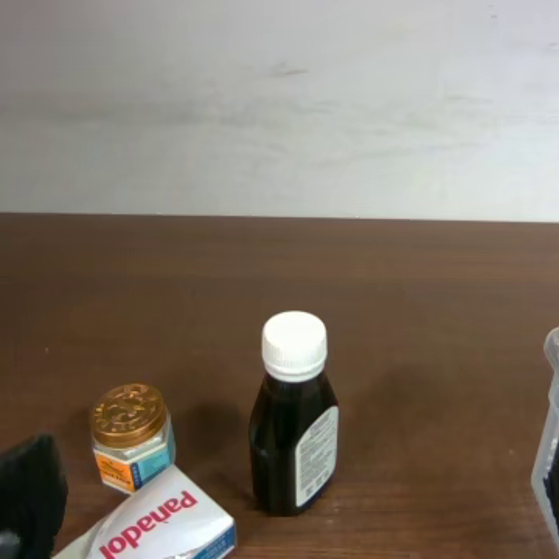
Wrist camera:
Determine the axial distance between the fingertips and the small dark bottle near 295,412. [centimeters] About 11.4 centimeters
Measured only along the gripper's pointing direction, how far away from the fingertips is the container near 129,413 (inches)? About 5.3 inches
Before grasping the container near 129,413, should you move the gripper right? No
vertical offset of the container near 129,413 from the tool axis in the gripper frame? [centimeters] Down by 10.7 centimeters
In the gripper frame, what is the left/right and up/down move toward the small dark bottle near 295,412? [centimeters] Left by 0.7 centimeters, then down by 8.7 centimeters
